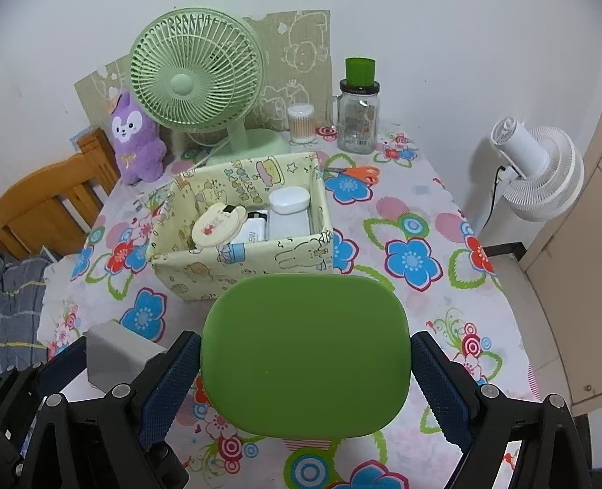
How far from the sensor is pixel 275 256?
0.835ft

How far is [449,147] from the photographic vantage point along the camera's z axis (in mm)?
658

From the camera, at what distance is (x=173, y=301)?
327 millimetres

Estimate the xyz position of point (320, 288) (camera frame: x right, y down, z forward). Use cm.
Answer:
(0.8, 1.9, 11.4)

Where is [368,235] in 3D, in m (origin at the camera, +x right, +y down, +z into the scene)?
(0.095, -0.013, 0.368)

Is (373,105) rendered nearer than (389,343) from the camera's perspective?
No

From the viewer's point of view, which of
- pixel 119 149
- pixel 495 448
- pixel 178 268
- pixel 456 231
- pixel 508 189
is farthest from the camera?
pixel 508 189

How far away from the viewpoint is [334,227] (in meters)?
0.383

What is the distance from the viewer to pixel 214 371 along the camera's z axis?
3.86 inches

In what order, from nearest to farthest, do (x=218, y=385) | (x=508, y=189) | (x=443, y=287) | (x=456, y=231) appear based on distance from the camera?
(x=218, y=385) → (x=443, y=287) → (x=456, y=231) → (x=508, y=189)

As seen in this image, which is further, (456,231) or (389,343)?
(456,231)

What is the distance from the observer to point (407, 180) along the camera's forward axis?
443mm

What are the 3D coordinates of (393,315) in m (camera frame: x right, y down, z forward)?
(0.040, 0.030, 0.108)

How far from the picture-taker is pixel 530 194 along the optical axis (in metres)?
0.486

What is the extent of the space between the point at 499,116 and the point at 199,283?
858 millimetres

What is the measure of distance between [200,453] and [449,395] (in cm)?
26.9

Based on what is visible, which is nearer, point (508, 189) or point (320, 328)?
point (320, 328)

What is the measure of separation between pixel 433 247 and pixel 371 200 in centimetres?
12.4

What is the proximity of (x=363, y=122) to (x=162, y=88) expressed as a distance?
13.39 inches

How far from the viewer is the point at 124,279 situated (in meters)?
0.358

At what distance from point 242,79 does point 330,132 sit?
0.296 meters

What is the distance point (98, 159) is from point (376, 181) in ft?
2.148

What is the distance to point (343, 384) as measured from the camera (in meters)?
0.095
